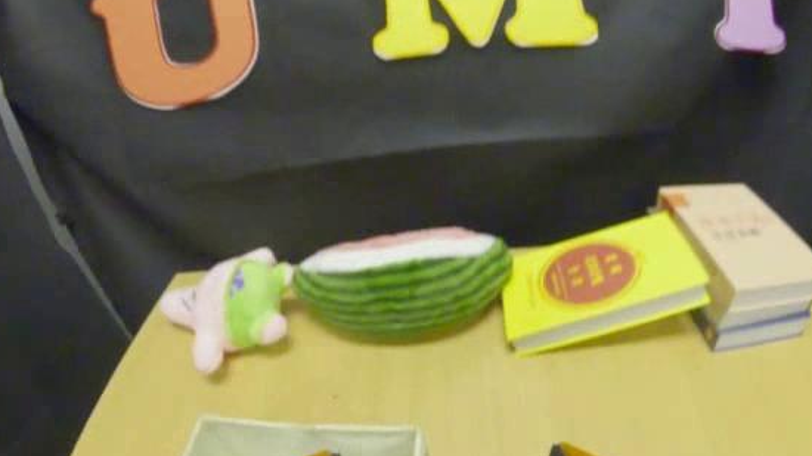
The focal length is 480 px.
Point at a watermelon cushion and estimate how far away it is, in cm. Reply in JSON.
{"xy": [403, 282], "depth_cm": 57.1}
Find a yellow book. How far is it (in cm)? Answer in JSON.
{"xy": [603, 282], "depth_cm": 58.6}
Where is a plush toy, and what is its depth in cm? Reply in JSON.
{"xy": [234, 304], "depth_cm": 54.1}
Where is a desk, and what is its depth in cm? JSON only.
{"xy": [743, 427], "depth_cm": 41.5}
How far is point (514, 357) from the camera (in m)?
0.56
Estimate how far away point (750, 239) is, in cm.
54.1
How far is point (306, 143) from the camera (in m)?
0.72
